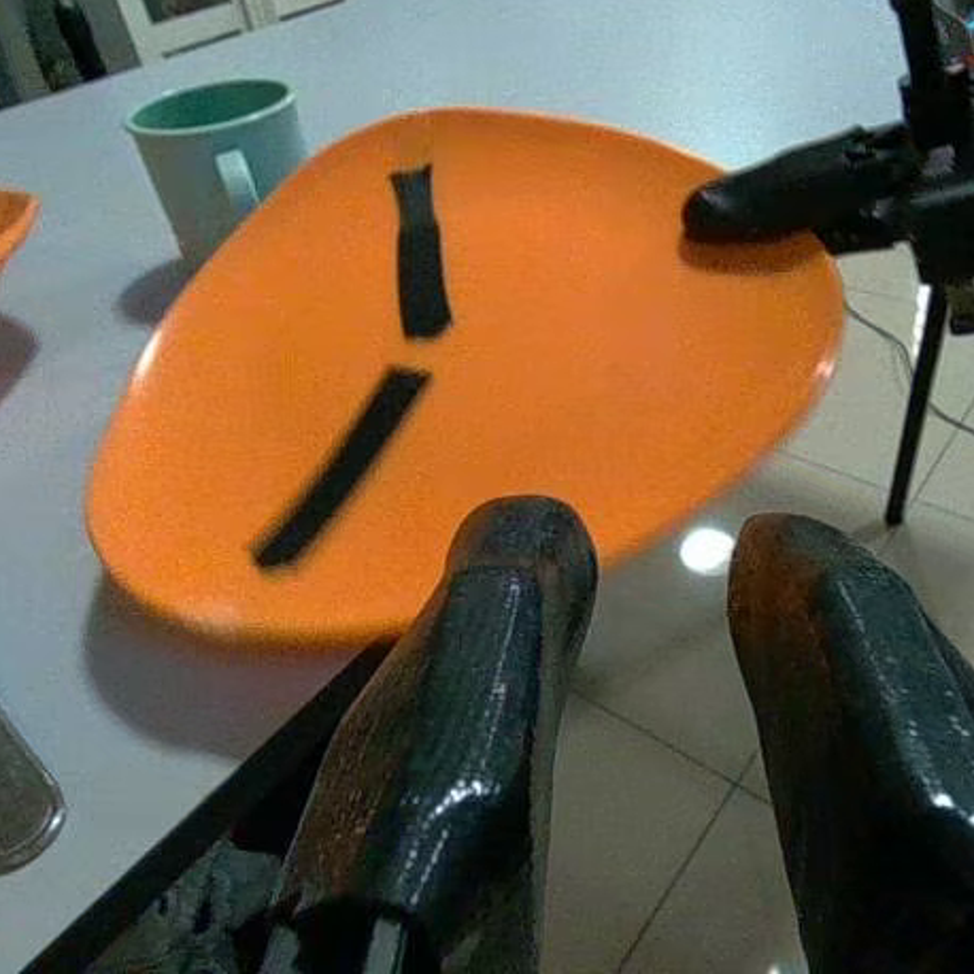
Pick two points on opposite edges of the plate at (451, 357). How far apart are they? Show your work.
Physical size ≈ 22.4 cm
Opposite edges: (93, 473), (813, 240)
Size in pixels = √((813 - 93)² + (473 - 240)²) = 757 px
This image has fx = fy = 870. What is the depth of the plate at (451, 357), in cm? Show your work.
Depth = focal length × physical size / size in pixels = 870 × 22.4 / 757 = 25.7 cm
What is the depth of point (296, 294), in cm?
30.7
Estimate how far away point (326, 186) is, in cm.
32.5
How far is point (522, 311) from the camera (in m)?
0.293
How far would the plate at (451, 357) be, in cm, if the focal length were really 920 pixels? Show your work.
Depth = focal length × physical size / size in pixels = 920 × 22.4 / 757 = 27.2 cm
